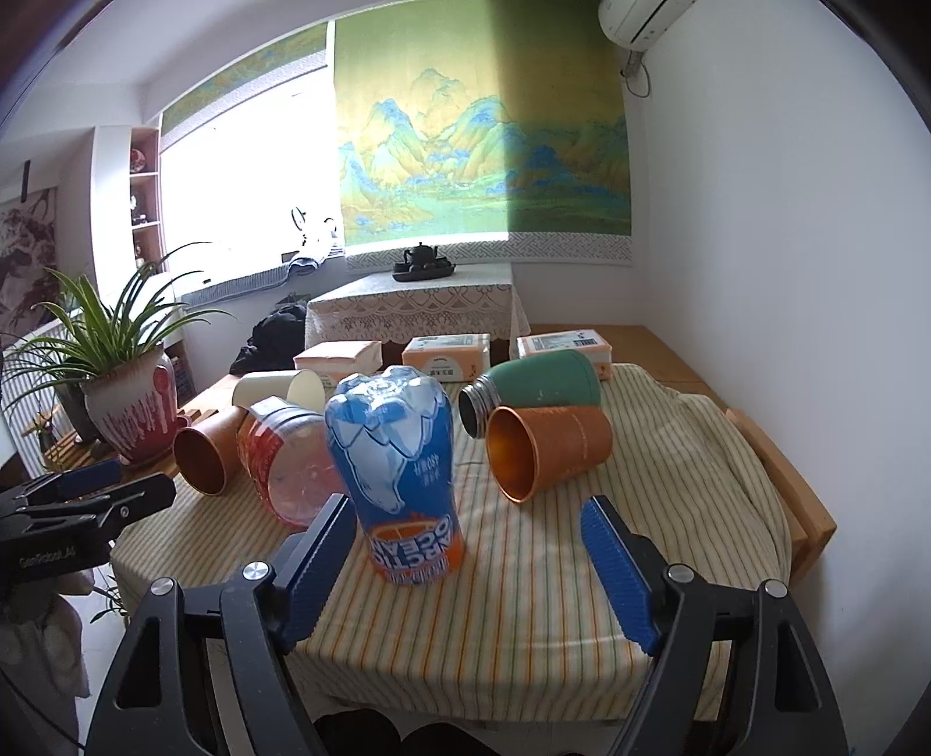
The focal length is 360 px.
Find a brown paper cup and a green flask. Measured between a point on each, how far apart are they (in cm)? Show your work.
Brown paper cup: pixel (541, 447), depth ≈ 23.7 cm
Green flask: pixel (551, 379), depth ≈ 30.9 cm
Gap in the image plane ≈ 5.6 cm
Depth gap = 30.9 - 23.7 = 7.2 cm
Distance = √(gap in the image plane² + depth gap²) = √(5.6² + 7.2²) = 9.1 cm
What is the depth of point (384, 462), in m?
0.154
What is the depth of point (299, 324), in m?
1.330
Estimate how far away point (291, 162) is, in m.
1.828
